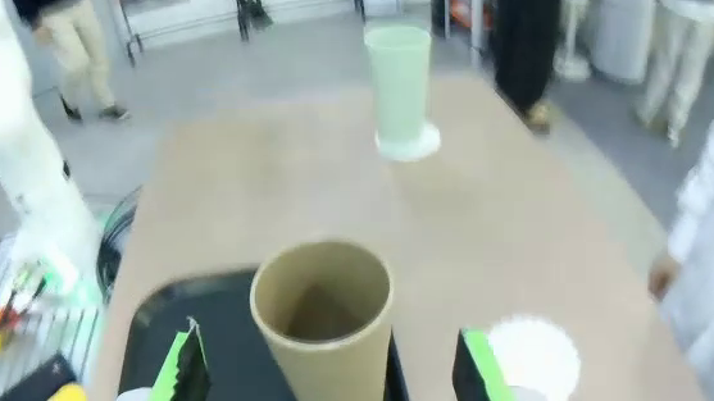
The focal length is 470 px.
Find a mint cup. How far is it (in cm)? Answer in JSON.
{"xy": [398, 48], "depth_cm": 54.4}
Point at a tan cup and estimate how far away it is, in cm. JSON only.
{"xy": [321, 296], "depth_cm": 34.2}
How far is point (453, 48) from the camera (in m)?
2.98
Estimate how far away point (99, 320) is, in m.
0.66
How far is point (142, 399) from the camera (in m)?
0.10
